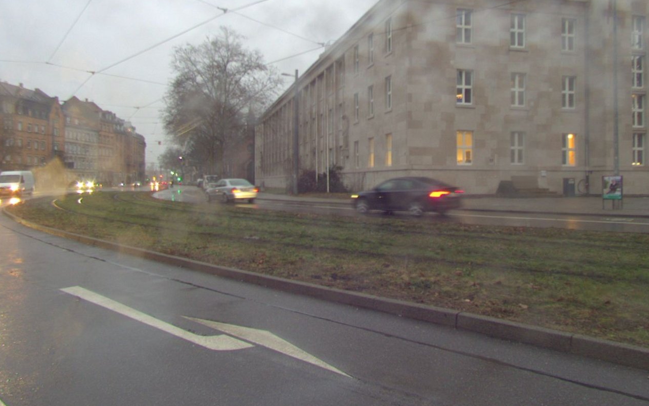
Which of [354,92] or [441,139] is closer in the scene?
[441,139]

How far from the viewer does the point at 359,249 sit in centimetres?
1010

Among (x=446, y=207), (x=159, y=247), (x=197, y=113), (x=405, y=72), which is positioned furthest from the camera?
(x=197, y=113)

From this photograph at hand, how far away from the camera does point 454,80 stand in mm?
29514

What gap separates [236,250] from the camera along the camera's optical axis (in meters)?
9.59

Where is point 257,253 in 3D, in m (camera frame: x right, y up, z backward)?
(-1.25, -0.90, -9.56)

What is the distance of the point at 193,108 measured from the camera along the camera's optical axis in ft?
158

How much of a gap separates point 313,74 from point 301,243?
4227 cm

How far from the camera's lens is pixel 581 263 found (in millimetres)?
8265

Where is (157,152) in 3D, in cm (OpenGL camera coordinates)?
(-1939, 566, -5864)

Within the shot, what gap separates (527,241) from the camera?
11.0 m

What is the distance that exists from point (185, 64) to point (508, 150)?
34270 mm

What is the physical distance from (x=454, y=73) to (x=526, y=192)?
25.8 feet

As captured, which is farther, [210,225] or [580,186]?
[580,186]

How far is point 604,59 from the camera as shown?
30556 mm

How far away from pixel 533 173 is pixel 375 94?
11.0m

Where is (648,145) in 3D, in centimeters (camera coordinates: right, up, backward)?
(1985, 347, -3147)

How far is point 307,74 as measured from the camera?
5253 centimetres

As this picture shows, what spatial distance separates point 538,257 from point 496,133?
899 inches

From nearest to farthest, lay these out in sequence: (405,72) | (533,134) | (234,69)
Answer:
1. (405,72)
2. (533,134)
3. (234,69)

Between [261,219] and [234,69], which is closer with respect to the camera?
[261,219]

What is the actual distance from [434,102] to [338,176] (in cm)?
1039

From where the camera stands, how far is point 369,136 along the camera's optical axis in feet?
116
